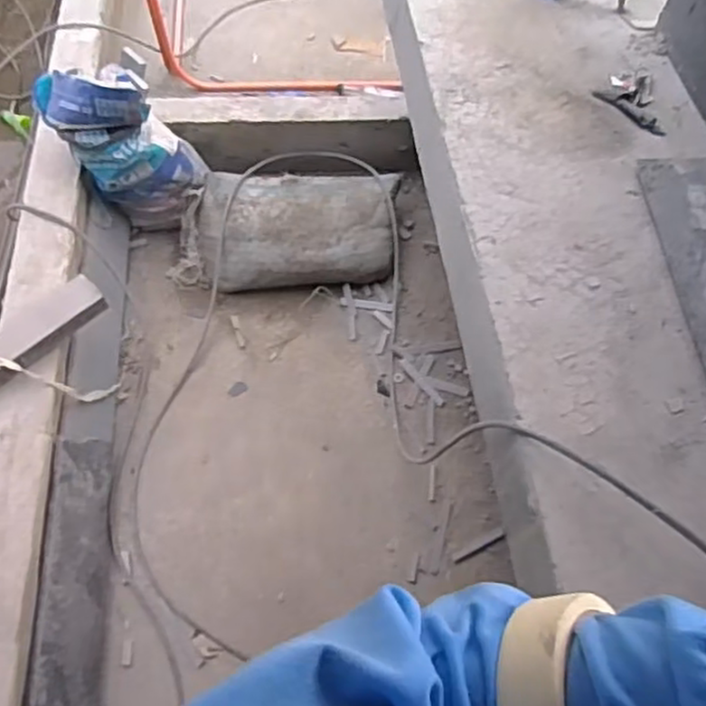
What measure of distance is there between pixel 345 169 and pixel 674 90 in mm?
975

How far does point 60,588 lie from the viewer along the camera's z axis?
4.325ft

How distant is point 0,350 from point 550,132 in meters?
1.119

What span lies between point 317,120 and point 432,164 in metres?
0.847

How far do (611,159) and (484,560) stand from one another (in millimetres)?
852

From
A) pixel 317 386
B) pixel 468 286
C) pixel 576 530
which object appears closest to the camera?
pixel 576 530

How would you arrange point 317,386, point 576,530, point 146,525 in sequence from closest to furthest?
point 576,530 → point 146,525 → point 317,386

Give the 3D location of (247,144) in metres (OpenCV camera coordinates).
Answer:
(-0.297, -0.588, 1.941)

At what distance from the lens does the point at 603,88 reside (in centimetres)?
120.6

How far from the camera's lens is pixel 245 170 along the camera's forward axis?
196.4 cm

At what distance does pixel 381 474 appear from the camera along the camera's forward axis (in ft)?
5.277

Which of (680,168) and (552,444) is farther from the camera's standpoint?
(680,168)

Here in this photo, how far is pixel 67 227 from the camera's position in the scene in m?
1.651

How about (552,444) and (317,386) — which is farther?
(317,386)

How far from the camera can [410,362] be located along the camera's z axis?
177.4cm

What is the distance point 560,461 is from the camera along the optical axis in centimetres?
82.7

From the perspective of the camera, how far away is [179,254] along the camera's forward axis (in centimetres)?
189.5

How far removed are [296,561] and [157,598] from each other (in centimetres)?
28.7

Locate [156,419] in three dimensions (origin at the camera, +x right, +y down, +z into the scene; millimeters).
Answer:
(-457, 153, 1637)

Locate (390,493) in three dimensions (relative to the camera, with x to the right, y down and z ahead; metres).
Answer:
(0.084, 0.313, 1.588)

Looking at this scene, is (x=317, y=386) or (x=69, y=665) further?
(x=317, y=386)

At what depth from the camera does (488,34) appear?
1.284m

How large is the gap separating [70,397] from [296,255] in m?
0.657
